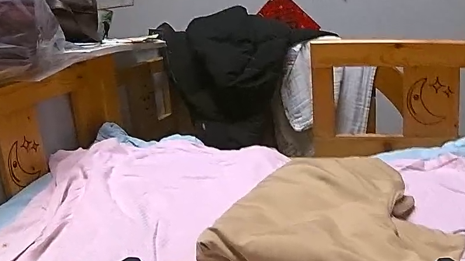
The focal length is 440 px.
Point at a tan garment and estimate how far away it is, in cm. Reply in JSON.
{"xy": [320, 239], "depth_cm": 44.7}
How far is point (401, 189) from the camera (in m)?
0.61
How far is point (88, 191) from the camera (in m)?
0.68
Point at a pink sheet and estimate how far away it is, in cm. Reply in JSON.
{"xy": [113, 203], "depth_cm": 65.0}
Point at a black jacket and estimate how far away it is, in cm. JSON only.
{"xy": [226, 60], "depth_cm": 115.2}
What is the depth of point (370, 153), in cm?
90.0
